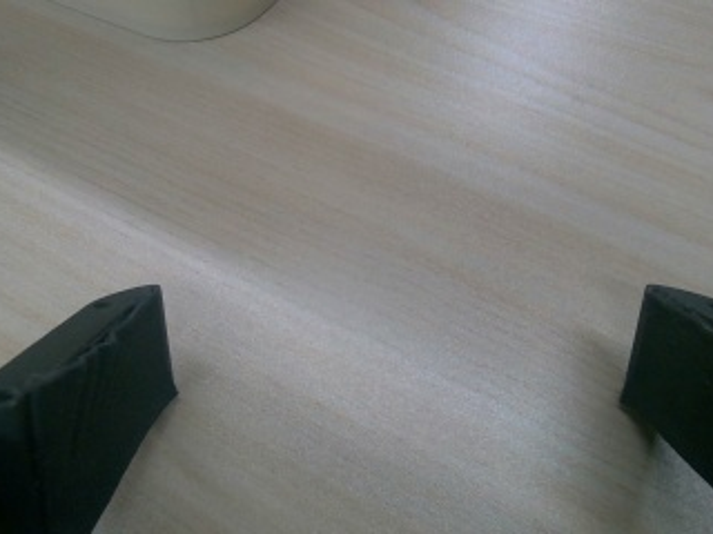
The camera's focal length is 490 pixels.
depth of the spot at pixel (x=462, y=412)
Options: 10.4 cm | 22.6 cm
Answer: 10.4 cm
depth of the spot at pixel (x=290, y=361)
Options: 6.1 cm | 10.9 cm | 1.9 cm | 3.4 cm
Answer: 10.9 cm
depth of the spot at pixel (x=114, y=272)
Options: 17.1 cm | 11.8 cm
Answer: 11.8 cm
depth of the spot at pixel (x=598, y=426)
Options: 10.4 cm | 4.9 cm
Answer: 10.4 cm
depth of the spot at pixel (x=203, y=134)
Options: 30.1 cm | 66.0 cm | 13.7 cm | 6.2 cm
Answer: 13.7 cm
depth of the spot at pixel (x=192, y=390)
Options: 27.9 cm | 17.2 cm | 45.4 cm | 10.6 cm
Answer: 10.6 cm
